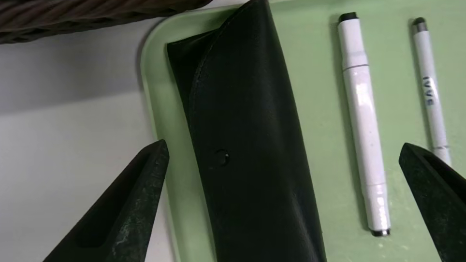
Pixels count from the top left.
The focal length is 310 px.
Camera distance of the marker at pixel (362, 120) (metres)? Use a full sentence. From where the picture was taken, the marker at pixel (362, 120) is about 0.209 metres away.
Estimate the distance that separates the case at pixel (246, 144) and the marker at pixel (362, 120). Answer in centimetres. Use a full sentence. Between the case at pixel (246, 144) and the marker at pixel (362, 120), the distance is 8.4 centimetres.
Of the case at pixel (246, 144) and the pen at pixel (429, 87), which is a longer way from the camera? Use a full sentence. Out of the case at pixel (246, 144) and the pen at pixel (429, 87), the one further from the camera is the pen.
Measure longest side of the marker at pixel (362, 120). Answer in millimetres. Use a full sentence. The maximum extent of the marker at pixel (362, 120) is roughly 152 millimetres.
